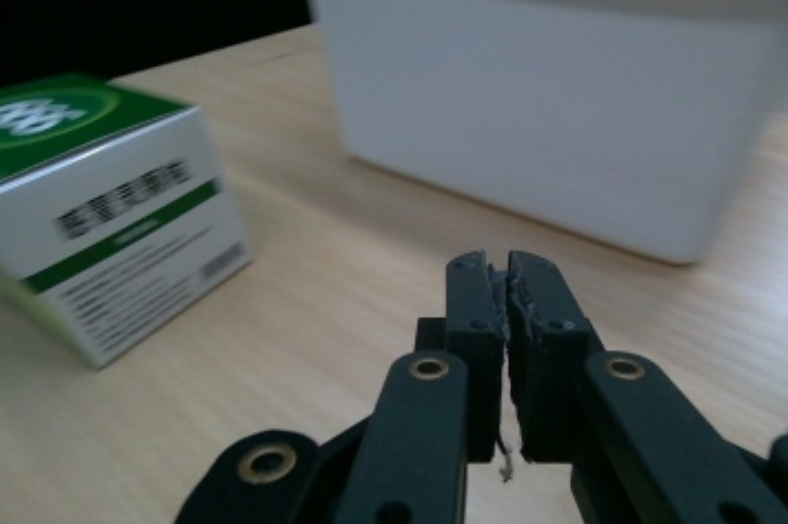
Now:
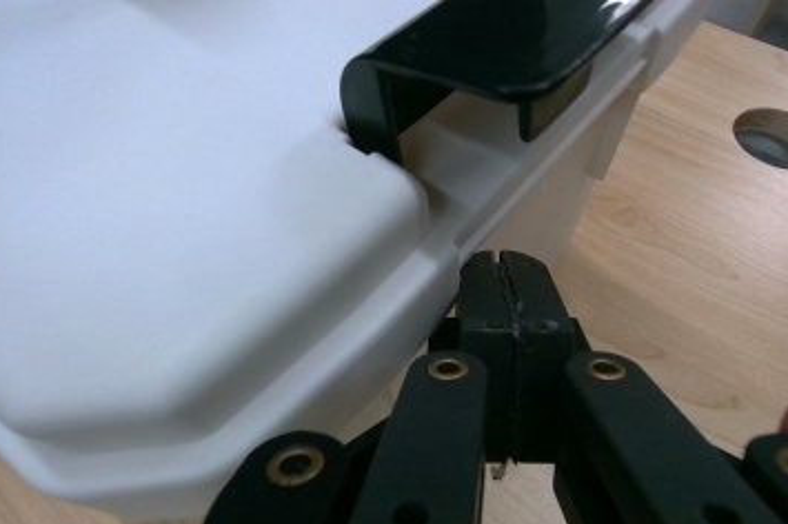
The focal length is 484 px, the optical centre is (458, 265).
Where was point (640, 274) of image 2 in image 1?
out of view
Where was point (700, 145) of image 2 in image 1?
out of view
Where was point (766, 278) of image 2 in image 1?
out of view
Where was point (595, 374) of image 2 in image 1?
on the gripper
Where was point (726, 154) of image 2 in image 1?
out of view
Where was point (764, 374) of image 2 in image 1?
out of view
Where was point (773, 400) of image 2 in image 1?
out of view
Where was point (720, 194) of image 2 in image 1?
out of view
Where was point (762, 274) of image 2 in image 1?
out of view
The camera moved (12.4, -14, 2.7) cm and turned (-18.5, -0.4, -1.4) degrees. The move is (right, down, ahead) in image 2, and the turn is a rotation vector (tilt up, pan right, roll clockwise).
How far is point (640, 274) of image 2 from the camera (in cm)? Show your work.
Match in image 1: out of view, so can't triangulate
Estimated depth ≈ 22.5 cm
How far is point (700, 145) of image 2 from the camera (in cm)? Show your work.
Match in image 1: out of view, so can't triangulate
Estimated depth ≈ 26.8 cm
